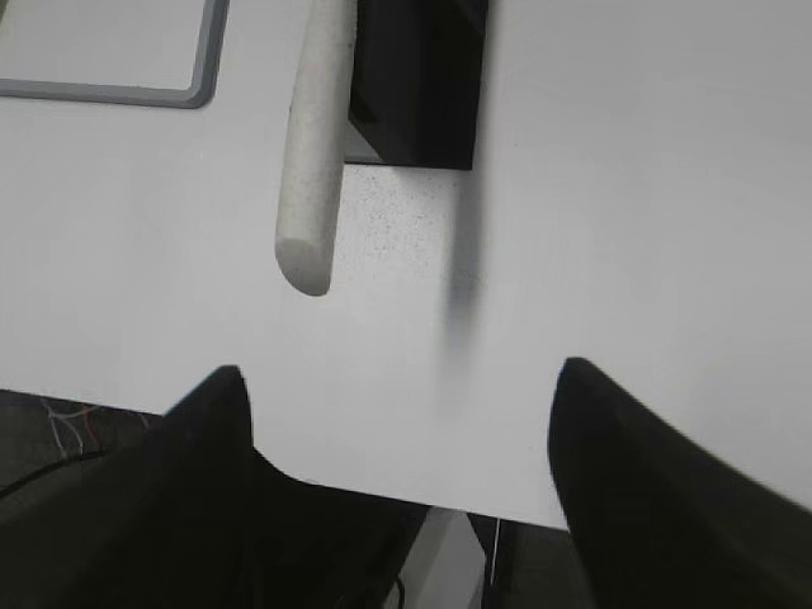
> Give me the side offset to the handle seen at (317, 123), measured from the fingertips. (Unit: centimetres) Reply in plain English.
With respect to the gripper tips, the lateral displacement of the handle seen at (317, 123) is 2.6 cm to the left.
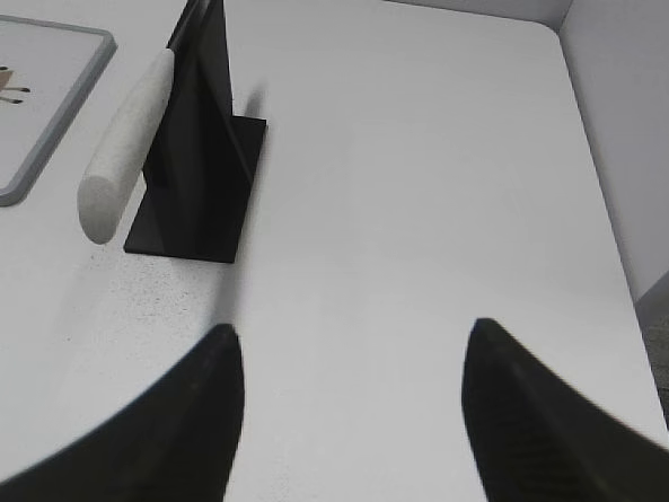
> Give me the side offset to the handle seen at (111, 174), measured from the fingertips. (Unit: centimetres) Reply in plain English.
With respect to the gripper tips, the lateral displacement of the handle seen at (111, 174) is 10.9 cm to the left.
